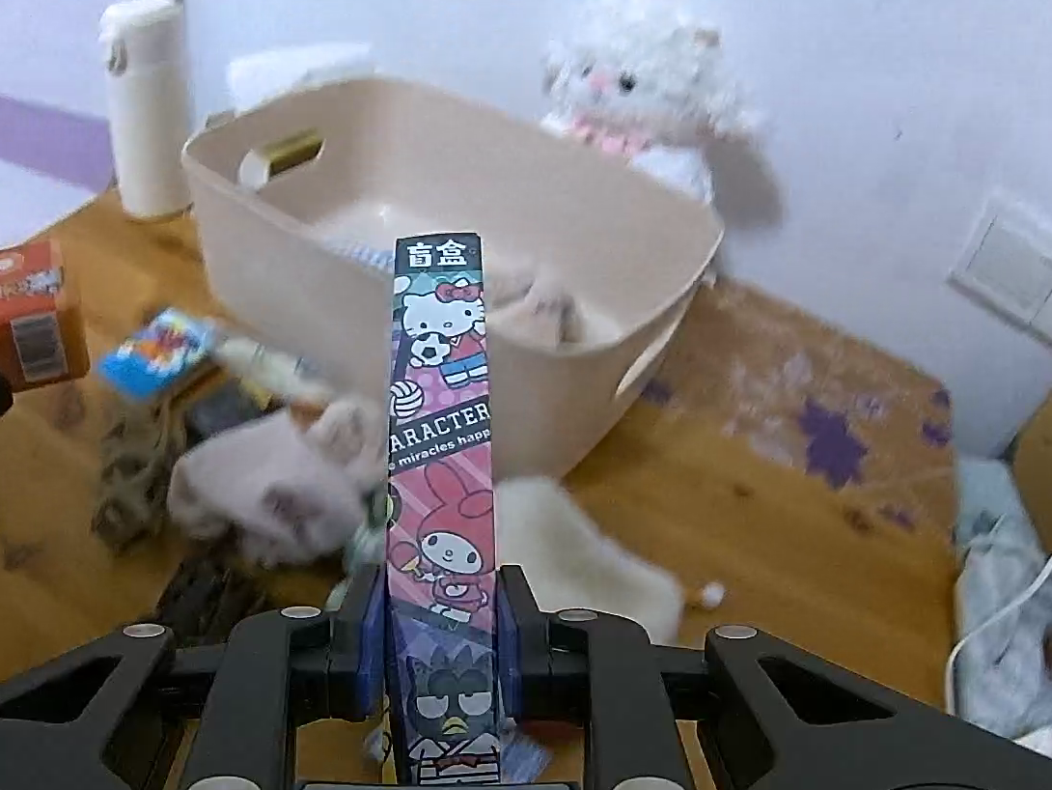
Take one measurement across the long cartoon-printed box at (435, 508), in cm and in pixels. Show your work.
True span ≈ 1.7 cm
Edge pixels: (389, 510), (492, 507)
Apparent span = √((492 − 389)² + (510 − 507)²) = 103 px
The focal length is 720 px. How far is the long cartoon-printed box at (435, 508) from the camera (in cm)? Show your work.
Distance = focal length × true span ÷ apparent span = 720 × 1.7 ÷ 103 = 11.9 cm
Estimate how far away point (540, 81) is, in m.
0.575
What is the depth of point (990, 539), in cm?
36.7
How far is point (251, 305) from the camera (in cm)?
44.3
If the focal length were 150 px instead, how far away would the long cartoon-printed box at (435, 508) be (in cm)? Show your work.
Distance = focal length × true span ÷ apparent span = 150 × 1.7 ÷ 103 = 2.5 cm
